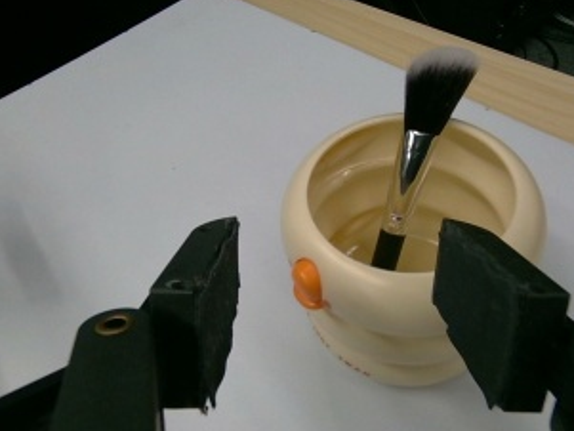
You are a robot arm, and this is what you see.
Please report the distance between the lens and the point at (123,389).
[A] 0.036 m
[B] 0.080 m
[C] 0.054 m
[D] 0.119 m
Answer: C
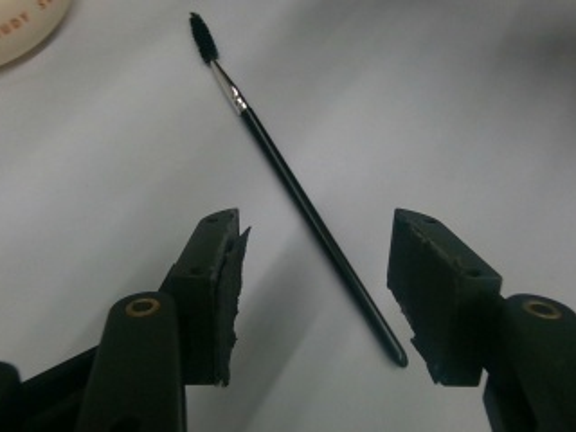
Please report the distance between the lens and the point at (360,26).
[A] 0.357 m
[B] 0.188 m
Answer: B
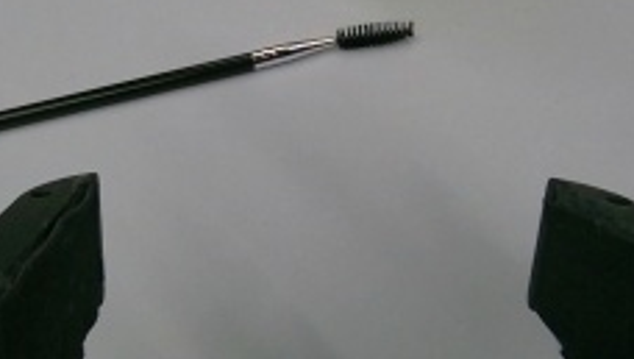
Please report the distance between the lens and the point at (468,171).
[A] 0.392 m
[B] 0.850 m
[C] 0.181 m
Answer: C
